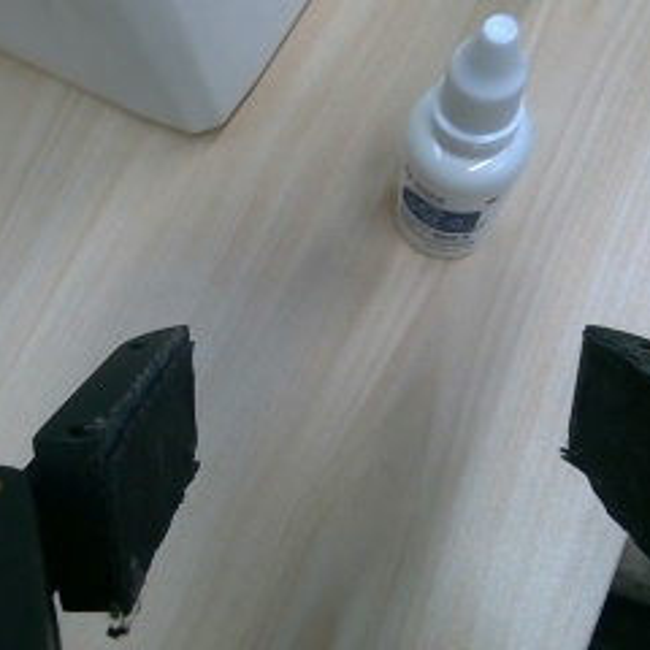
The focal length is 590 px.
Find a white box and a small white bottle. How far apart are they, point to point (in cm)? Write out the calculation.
White box: pixel (171, 58), depth ≈ 15.3 cm
Small white bottle: pixel (469, 128), depth ≈ 12.8 cm
Difference across the image ≈ 7.7 cm
Depth difference = 15.3 − 12.8 = 2.5 cm
Straight-line distance = √(difference across the image² + depth difference²) = √(7.7² + 2.5²) = 8.1 cm
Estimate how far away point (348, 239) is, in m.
0.189
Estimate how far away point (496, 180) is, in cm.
13.8
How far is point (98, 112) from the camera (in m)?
0.204
